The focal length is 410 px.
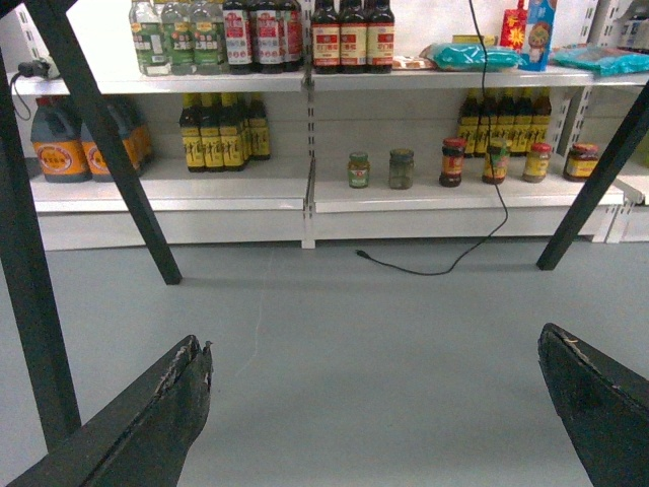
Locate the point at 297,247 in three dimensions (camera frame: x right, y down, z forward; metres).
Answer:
(-0.099, -0.010, 1.261)

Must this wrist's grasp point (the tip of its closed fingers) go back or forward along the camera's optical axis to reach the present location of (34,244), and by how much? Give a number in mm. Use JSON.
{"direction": "forward", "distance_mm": 399}

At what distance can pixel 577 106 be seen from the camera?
141.5 cm

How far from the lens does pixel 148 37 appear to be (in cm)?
104.4

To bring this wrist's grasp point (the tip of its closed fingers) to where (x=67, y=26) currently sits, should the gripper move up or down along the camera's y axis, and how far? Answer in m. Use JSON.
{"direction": "up", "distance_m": 0.369}

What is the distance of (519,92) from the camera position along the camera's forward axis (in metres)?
1.38

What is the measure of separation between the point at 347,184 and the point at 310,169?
169 mm

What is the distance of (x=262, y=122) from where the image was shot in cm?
138.4

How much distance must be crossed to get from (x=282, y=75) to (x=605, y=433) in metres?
1.15

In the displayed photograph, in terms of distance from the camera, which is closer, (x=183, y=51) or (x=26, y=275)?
(x=26, y=275)

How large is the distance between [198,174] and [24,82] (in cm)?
49.1

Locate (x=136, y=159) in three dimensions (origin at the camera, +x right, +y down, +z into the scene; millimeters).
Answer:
(-620, -290, 1308)

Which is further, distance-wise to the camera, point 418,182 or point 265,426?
point 418,182

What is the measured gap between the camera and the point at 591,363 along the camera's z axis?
8.2cm

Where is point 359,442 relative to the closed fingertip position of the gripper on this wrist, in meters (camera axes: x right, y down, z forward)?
(0.043, 0.312, 0.599)

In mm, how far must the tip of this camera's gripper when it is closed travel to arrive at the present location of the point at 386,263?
1090

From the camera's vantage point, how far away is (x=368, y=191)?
1215 millimetres

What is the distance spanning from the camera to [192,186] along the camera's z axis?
1.24m

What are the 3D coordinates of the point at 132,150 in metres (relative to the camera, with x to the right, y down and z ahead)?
(-0.620, -0.313, 1.280)

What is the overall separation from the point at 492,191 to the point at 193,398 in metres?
1.23

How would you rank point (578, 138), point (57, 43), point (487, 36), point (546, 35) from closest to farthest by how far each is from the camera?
point (57, 43)
point (546, 35)
point (487, 36)
point (578, 138)

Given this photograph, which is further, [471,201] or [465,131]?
[465,131]

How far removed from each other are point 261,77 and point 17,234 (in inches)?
29.66

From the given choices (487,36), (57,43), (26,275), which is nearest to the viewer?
(26,275)

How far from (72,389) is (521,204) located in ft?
3.76

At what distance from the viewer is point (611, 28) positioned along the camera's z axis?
1315mm

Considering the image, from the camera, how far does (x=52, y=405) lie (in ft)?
1.90
